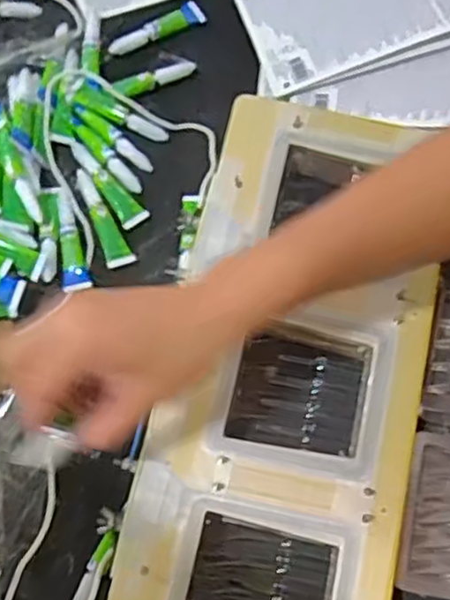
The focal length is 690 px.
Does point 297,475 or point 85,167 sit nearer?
point 297,475

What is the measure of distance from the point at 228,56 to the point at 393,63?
0.135 metres

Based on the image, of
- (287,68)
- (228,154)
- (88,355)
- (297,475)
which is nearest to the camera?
(88,355)

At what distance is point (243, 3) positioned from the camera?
606mm

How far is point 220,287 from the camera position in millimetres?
373

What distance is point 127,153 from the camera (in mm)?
550

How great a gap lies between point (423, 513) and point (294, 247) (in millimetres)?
202

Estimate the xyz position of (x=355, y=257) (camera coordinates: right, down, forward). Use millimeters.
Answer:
(72, -23, 382)

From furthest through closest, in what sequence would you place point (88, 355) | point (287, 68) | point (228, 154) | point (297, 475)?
point (287, 68) → point (228, 154) → point (297, 475) → point (88, 355)

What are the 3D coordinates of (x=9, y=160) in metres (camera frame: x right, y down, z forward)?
(-0.155, -0.099, 0.516)

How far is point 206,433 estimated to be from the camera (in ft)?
1.423

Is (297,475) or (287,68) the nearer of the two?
(297,475)

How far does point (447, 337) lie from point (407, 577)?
17.3 centimetres

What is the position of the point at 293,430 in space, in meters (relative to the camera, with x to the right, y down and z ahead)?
(0.045, 0.086, 0.443)

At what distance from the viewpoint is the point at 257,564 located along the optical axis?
41.7 centimetres

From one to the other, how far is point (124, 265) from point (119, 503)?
175 millimetres

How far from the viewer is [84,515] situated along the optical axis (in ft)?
1.467

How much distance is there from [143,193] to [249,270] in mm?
193

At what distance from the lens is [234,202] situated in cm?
50.2

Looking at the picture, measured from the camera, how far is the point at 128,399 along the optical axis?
0.370m

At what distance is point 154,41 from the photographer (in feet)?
1.932

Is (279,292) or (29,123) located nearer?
(279,292)

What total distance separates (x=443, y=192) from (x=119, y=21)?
364 mm
